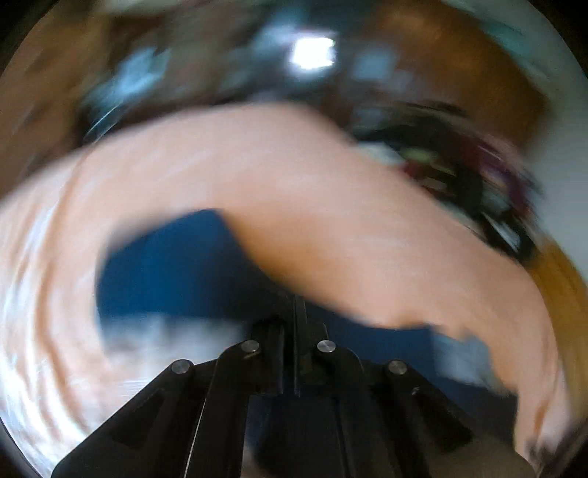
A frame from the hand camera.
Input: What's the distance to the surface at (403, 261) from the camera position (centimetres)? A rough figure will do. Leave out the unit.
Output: 47
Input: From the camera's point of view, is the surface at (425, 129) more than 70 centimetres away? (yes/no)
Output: yes
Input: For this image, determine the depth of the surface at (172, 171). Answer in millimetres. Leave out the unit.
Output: 327
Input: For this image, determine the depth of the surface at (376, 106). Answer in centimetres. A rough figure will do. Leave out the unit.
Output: 148
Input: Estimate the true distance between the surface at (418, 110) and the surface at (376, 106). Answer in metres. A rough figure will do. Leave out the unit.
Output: 0.47
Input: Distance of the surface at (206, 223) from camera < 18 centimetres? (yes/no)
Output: no
